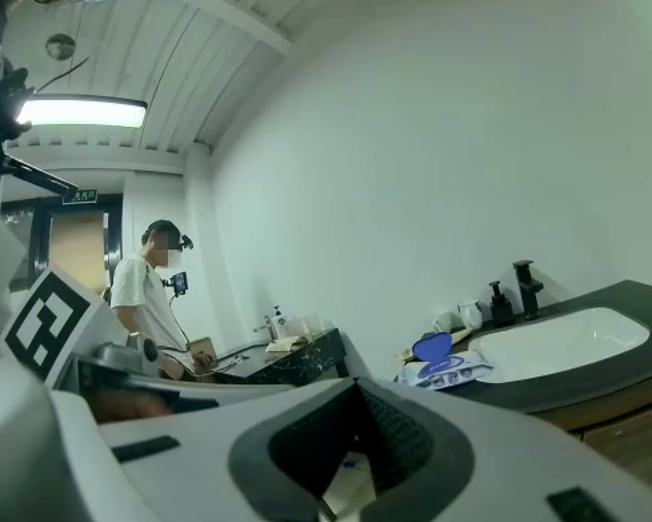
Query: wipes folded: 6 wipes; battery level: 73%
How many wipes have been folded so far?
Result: 6 wipes have been folded so far.
Query: Is the surface at (264, 366) nearer than 150 centimeters to the camera or not?
Result: Yep
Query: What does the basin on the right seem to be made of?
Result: It seems to be made of glossy white ceramic.
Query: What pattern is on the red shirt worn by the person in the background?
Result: The shirt is white, not red.
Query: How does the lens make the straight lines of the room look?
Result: The wide-angle lens makes many of them look bent, especially toward the edges.
